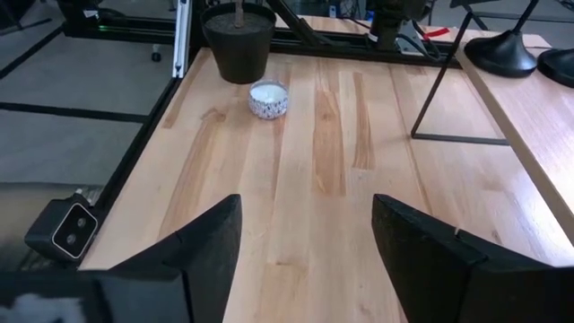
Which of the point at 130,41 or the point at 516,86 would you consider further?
the point at 130,41

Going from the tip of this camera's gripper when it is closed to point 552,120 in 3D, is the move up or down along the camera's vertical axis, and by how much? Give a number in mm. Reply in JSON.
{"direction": "up", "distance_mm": 53}

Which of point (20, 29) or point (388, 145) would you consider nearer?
point (388, 145)

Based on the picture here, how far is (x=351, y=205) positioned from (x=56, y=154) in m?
1.663

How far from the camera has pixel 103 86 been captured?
6.036 feet

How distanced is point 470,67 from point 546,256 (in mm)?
224

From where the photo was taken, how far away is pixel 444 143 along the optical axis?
0.433 metres

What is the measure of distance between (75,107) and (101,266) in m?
1.808

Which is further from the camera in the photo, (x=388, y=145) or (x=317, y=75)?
(x=317, y=75)

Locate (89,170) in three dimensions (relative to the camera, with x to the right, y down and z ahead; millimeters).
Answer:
(-945, 47, 1403)

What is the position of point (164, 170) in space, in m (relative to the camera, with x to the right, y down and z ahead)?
(-0.155, 0.011, 0.377)

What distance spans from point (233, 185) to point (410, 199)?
220 mm

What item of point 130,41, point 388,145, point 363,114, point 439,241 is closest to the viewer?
point 439,241

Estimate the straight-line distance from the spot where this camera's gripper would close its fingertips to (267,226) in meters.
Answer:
0.230

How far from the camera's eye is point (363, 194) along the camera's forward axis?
366 mm

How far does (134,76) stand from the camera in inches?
76.01

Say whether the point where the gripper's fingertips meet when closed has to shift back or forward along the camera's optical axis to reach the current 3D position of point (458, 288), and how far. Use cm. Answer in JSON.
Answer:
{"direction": "back", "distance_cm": 4.6}

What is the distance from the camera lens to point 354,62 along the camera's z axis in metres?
0.568

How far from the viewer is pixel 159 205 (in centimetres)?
34.2

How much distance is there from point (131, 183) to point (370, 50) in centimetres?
47.8

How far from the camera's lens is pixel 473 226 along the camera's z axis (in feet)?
1.119

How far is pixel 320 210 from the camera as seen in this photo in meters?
0.347

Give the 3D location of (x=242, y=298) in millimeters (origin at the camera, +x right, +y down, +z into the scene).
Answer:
(-41, 131, 280)

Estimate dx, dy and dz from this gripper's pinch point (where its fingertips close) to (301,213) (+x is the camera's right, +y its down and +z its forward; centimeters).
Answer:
(0.9, 4.3, 23.4)

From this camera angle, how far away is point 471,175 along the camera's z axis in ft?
1.291

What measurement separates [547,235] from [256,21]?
485 mm

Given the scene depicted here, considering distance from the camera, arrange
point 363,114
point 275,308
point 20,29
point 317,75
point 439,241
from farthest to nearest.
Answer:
1. point 20,29
2. point 317,75
3. point 363,114
4. point 275,308
5. point 439,241
